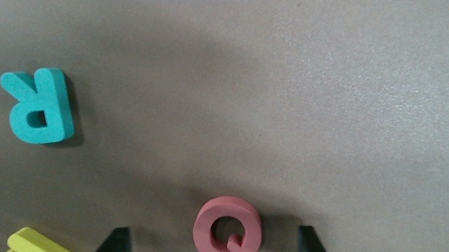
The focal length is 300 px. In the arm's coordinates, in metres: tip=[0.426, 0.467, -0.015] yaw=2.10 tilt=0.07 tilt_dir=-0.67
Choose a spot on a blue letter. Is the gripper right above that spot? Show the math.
Blue letter: pixel (41, 95)
Where the gripper would land: (214, 232)
Offset right in the image ≈ -0.075 m
Offset up in the image ≈ 0.076 m
Image right, in the arm's axes = (cos(yaw), sin(yaw)) = (cos(2.10), sin(2.10)) = (-0.505, 0.863)
Image up, in the arm's axes = (-sin(yaw), cos(yaw)) = (-0.863, -0.505)
Move = offset right * image right + offset up * image up = -0.075 * (-0.505, 0.863) + 0.076 * (-0.863, -0.505) = (-0.028, -0.103) m
Goal = tip + move = (0.426, 0.467) + (-0.028, -0.103) = (0.398, 0.364) m
Length of the move = sqrt((-0.028)^2 + (-0.103)^2) = 0.107 m
Lined up (within 0.02 m)? 0.107 >= 0.02, so no
